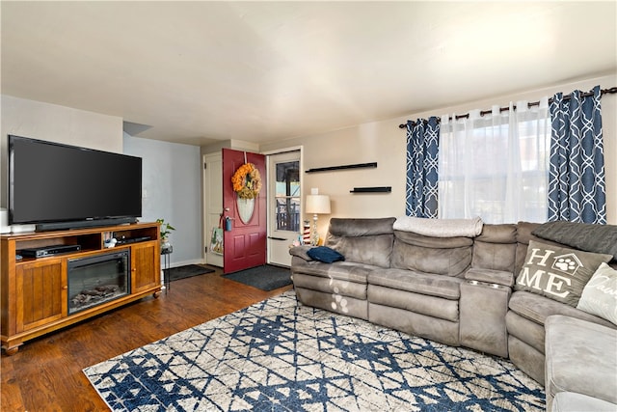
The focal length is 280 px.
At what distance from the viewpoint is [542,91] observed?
2.73 meters

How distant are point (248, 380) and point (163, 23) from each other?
2.30 metres

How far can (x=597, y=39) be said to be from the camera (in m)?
1.89

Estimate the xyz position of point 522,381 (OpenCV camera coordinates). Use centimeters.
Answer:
(139, 114, 181)

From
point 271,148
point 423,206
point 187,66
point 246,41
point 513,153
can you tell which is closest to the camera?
point 246,41

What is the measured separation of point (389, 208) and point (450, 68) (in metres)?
1.85

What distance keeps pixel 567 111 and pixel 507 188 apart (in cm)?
83

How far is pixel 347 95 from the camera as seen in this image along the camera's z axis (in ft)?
9.47

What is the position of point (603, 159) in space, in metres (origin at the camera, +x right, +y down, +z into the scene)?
(2.55, -0.40, 2.41)

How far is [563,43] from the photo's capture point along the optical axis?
1944mm

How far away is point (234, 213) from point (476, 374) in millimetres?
3809

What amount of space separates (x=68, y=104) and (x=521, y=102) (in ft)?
15.6

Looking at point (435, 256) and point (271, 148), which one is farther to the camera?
point (271, 148)

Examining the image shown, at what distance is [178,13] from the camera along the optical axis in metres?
1.59

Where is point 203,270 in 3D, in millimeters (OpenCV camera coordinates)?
(-1784, 1102, 4742)

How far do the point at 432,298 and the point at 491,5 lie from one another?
2068 millimetres

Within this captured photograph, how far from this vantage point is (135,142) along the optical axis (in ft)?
14.9

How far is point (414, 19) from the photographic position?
167 centimetres

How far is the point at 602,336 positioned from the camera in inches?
56.2

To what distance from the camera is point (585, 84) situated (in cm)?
255

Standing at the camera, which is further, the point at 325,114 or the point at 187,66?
the point at 325,114

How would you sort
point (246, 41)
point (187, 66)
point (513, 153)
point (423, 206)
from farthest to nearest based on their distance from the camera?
point (423, 206)
point (513, 153)
point (187, 66)
point (246, 41)

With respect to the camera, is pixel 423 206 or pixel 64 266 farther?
pixel 423 206
